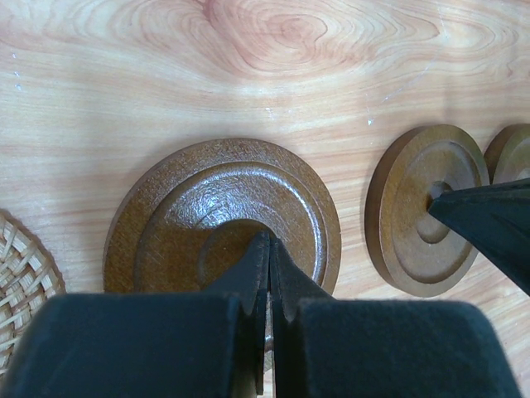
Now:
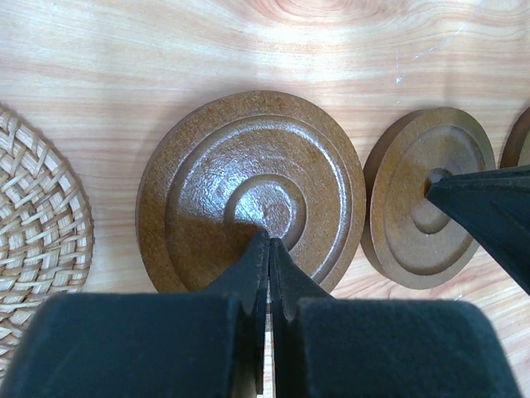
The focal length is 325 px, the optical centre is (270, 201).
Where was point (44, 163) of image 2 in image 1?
[12, 246]
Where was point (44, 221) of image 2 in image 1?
[14, 304]
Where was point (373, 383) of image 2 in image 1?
on the gripper
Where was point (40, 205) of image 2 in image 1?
[10, 288]
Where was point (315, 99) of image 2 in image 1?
[289, 149]
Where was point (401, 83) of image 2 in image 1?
[372, 125]
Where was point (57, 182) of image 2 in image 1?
[27, 262]
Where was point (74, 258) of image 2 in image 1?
hidden
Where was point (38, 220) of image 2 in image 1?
[8, 304]
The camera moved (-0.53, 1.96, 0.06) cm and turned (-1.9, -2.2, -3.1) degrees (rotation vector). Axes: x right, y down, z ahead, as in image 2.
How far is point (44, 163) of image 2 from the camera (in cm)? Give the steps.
In image 1: (12, 246)
Lens distortion: small
Without the rotation = (12, 246) rotated by (1.9, 2.2, 3.1) degrees = (31, 221)
Disparity in y = 221 - 163 = 58 px
Pixels from centre = 221 - 201 = 20 px
Depth = (focal length × move down - pixels from centre × move ahead) / disparity = (325 × 1.96 - 20 × 0.06) / 58 = (637 - 1.2) / 58 = 635.8 / 58 = 11.0 cm
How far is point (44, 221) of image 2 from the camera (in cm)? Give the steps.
In image 1: (14, 304)
Lens distortion: small
Without the rotation = (14, 304) rotated by (1.9, 2.2, 3.1) degrees = (31, 276)
Disparity in y = 276 - 221 = 55 px
Pixels from centre = 276 - 201 = 75 px
Depth = (focal length × move down - pixels from centre × move ahead) / disparity = (325 × 1.96 - 75 × 0.06) / 55 = (637 - 4.5) / 55 = 632.5 / 55 = 11.5 cm
